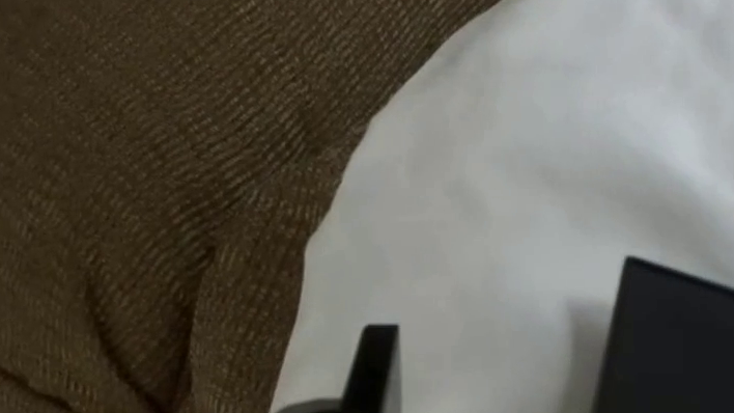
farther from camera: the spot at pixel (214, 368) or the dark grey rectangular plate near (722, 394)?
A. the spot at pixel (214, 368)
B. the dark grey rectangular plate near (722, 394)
A.
